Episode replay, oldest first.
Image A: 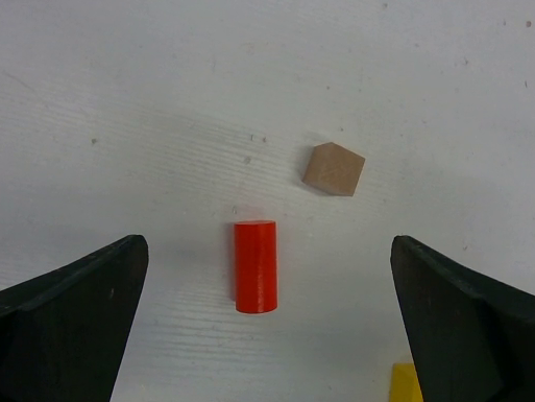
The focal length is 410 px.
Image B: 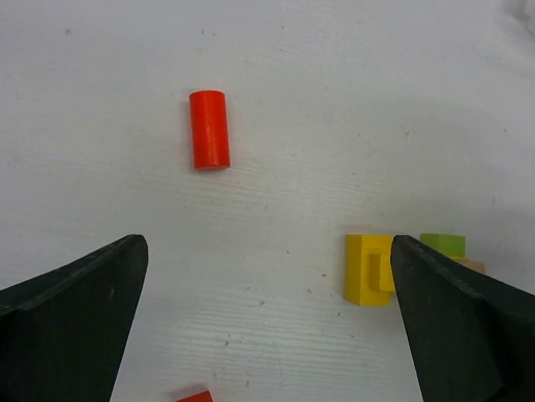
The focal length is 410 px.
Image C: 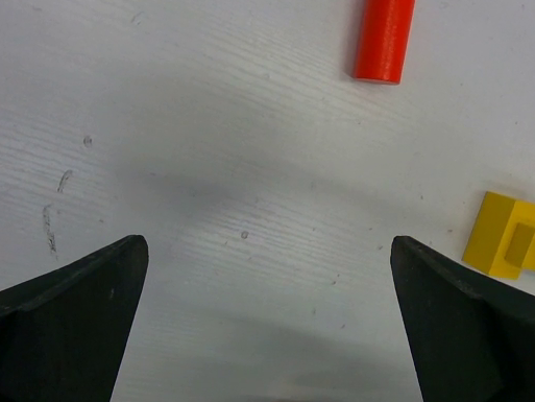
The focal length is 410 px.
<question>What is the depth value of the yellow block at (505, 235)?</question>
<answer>About 9.5 inches.</answer>
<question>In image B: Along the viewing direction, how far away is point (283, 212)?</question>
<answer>Close to 11.7 inches.</answer>
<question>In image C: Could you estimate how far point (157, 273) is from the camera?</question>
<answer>The camera is 8.7 inches from point (157, 273).</answer>
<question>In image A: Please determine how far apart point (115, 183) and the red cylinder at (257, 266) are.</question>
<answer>roughly 3.5 inches</answer>
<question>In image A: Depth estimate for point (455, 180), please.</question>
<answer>It's roughly 11.3 inches from the lens.</answer>
